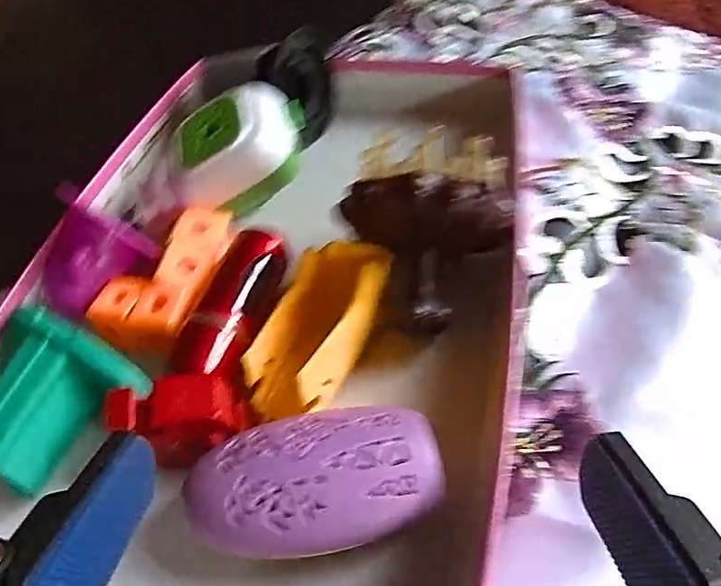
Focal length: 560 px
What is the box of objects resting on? A floral-patterned cloth
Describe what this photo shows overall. A shallow box with pink edges holds a jumble of colourful objects, including orange, red, yellow, green and purple ones. Two gripper fingers reach in from the bottom corners. The picture is slightly blurry.
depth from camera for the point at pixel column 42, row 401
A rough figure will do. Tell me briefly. Roughly 16 cm from the viewpoint.
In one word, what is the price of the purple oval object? Unknown
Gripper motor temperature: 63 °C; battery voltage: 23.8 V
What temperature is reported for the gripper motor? The gripper motor is reported at 63 °C.
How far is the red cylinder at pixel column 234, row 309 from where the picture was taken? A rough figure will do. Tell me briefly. About 19 cm from the camera.
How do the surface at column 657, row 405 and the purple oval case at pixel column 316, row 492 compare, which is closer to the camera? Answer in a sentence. That would be the purple oval case at pixel column 316, row 492.
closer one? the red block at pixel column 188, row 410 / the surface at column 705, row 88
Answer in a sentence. It looks like the red block at pixel column 188, row 410 is nearer.
